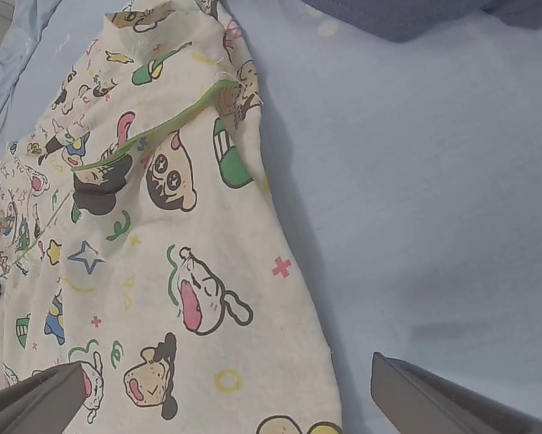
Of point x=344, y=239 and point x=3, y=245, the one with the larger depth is point x=3, y=245.
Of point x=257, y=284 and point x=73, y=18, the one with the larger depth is point x=73, y=18.
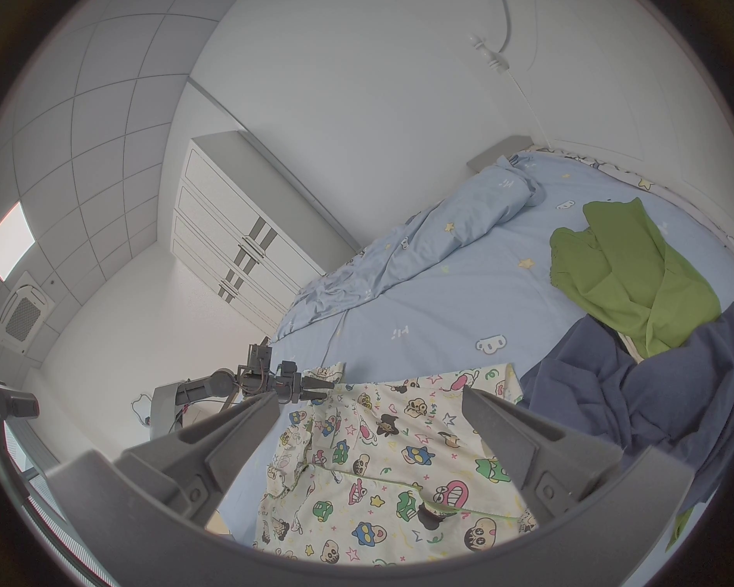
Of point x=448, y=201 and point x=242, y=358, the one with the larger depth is point x=242, y=358.
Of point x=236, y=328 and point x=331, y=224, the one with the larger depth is point x=236, y=328.
